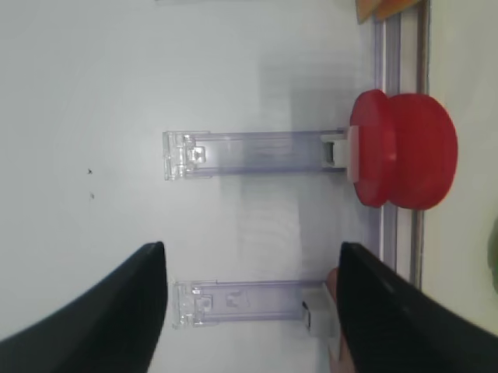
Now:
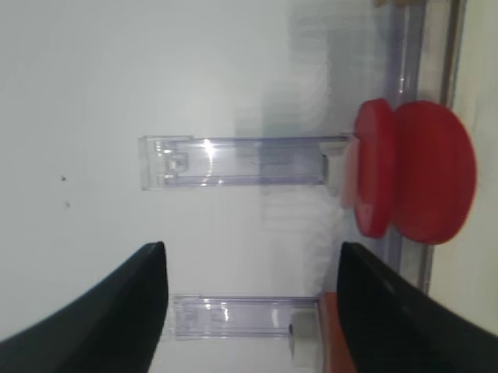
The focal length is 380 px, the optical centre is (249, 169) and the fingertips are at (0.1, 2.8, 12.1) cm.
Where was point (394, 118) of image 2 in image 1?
[389, 105]
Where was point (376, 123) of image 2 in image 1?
[375, 108]
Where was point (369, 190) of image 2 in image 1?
[370, 168]
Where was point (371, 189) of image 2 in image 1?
[372, 167]
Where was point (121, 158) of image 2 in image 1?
[145, 151]
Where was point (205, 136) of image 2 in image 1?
[220, 131]
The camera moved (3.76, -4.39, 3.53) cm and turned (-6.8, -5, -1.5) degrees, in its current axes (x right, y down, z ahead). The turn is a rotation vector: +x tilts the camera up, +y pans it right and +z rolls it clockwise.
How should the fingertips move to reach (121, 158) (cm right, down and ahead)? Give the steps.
Match in image 1: (145, 151)
Lens distortion: small
Without the rotation = (145, 151) rotated by (6.8, 5, 1.5) degrees = (180, 104)
Shift in x = 180 − 121 = 59 px
Pixels from centre = 180 − 249 = -69 px
Depth = (focal length × move right − pixels from centre × move ahead) / shift = (380 × 3.76 − (-69) × 3.53) / 59 = (1428.8 − (-243.57)) / 59 = 1672.37 / 59 = 28.3 cm
Right of the camera = (x − centre x) × depth / focal length = (121 − 249) × 28.3 / 380 = -9.5 cm
Down from the camera = (y − centre y) × depth / focal length = (158 − 169) × 28.3 / 380 = -0.8 cm
Offset = (right, down, depth) − fingertips = (-9.5, -0.8, 28.3) − (0.1, 2.8, 12.1) = (-9.6, -3.6, 16.2) cm
Between the fingers? no
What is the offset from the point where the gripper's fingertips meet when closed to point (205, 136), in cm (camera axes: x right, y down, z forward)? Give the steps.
Match in image 1: (220, 131)
Lens distortion: small
Without the rotation = (220, 131) rotated by (6.8, 5, 1.5) degrees = (255, 85)
Shift in y = 85 − 136 = -51 px
Pixels from centre = 85 − 169 = -84 px
Depth = (focal length × move down − pixels from centre × move ahead) / shift = (380 × (-4.39) − (-84) × 3.53) / (-51) = (-1668.2 − (-296.52)) / (-51) = -1371.68 / (-51) = 26.9 cm
Right of the camera = (x − centre x) × depth / focal length = (205 − 249) × 26.9 / 380 = -3.1 cm
Down from the camera = (y − centre y) × depth / focal length = (136 − 169) × 26.9 / 380 = -2.3 cm
Offset = (right, down, depth) − fingertips = (-3.1, -2.3, 26.9) − (0.1, 2.8, 12.1) = (-3.2, -5.1, 14.8) cm
Between the fingers? no
